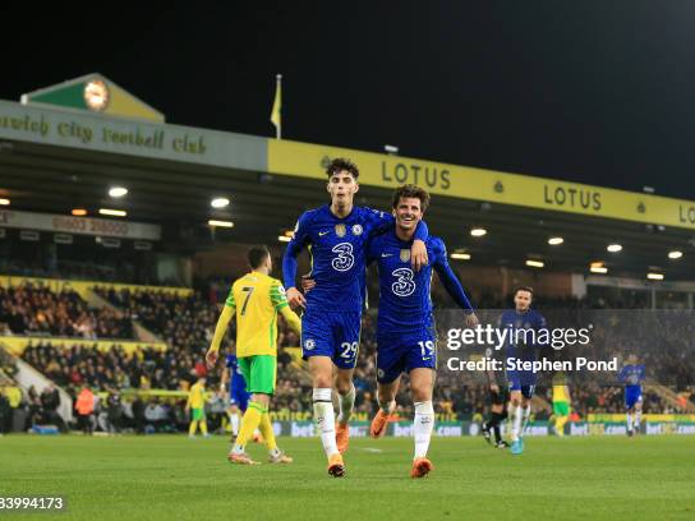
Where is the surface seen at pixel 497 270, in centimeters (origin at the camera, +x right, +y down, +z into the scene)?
(751, 48, 6126)

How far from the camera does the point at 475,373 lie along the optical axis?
147 ft

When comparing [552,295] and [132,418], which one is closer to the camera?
[132,418]

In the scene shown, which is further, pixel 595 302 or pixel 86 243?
pixel 595 302

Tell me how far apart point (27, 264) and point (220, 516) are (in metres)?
38.4

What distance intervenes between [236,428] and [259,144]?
13383 mm

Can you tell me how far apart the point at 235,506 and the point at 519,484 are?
117 inches

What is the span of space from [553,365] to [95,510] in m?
35.4

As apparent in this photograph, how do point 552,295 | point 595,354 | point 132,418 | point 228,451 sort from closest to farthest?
point 228,451 < point 132,418 < point 595,354 < point 552,295

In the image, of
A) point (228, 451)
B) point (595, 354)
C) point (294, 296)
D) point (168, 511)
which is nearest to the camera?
point (168, 511)

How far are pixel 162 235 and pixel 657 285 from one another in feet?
101

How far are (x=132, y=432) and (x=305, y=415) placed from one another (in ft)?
20.0

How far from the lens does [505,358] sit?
705 inches

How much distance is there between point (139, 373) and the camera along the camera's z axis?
38.9 metres

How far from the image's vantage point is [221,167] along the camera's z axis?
120 ft

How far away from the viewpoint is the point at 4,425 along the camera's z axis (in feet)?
106

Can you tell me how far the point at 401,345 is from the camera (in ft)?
33.8

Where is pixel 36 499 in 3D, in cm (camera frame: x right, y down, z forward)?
(-206, 158, 813)

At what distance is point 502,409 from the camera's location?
1969 centimetres

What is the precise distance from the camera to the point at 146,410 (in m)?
35.9

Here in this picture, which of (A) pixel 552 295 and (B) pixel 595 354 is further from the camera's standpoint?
(A) pixel 552 295

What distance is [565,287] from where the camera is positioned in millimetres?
63437

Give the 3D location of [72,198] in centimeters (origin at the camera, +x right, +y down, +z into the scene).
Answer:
(-948, -213, 4233)
